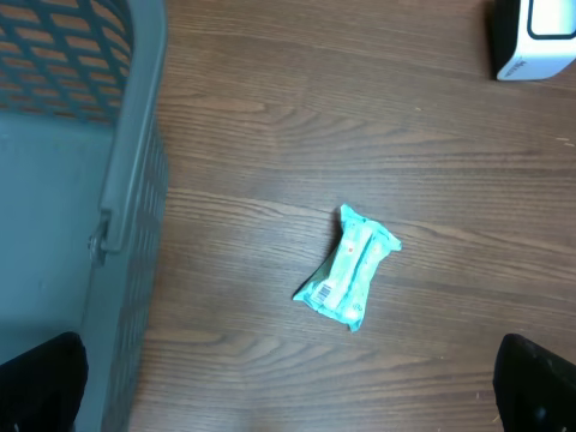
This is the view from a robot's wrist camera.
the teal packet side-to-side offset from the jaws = 5.6 cm right
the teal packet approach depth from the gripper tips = 29.0 cm
